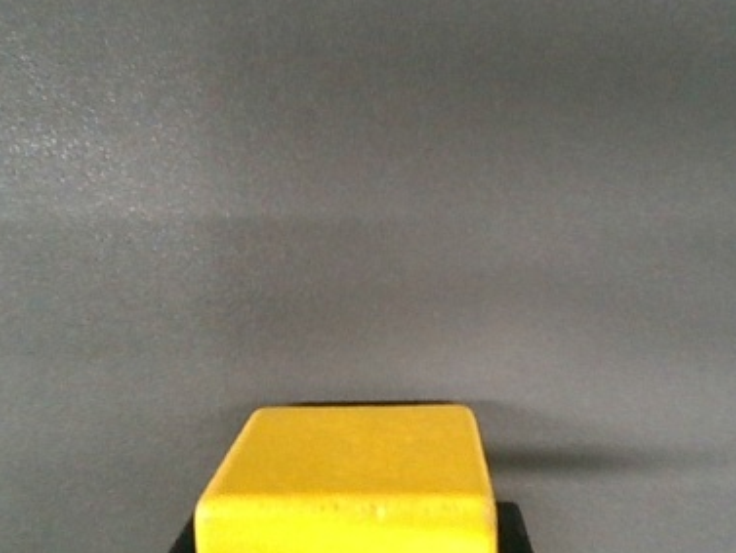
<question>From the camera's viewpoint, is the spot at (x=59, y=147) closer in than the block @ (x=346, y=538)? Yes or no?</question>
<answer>no</answer>
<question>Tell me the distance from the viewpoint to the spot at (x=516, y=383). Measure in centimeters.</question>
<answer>17.7 cm, roughly.</answer>
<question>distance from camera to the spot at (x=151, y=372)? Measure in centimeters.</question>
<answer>Looks like 18.0 cm.</answer>
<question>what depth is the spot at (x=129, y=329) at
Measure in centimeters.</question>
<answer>17.9 cm.</answer>
